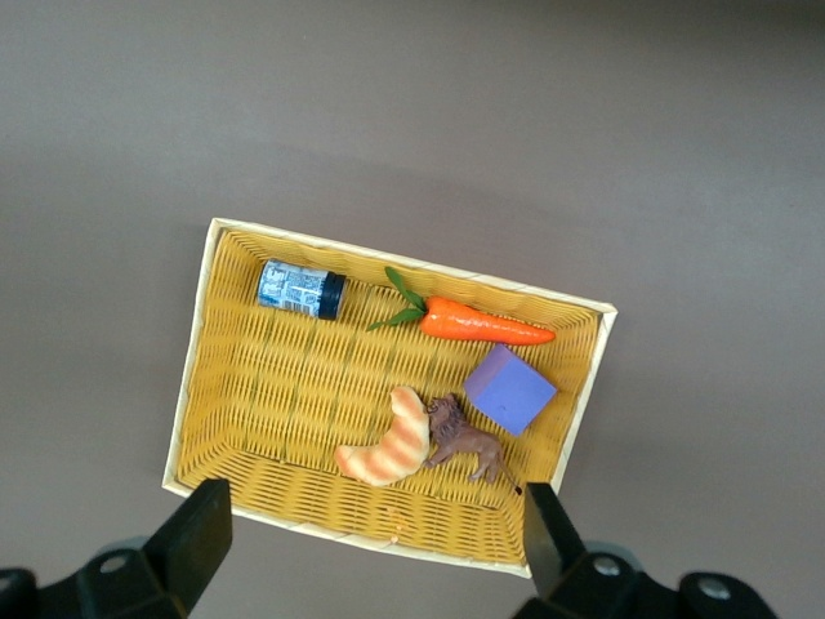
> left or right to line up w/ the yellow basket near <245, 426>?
left
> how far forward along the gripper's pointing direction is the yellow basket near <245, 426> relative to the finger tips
37.3 cm
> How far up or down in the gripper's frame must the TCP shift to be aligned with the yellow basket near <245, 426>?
down by 11.0 cm
